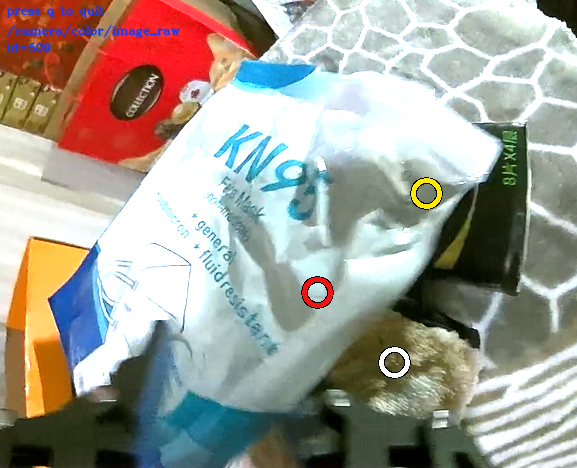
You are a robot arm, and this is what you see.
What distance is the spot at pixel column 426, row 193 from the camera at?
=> About 8.7 cm.
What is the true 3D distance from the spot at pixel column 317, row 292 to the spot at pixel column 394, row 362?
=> About 3.4 cm.
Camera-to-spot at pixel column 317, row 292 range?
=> About 9.0 cm.
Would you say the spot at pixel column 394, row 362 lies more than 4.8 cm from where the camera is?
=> Yes.
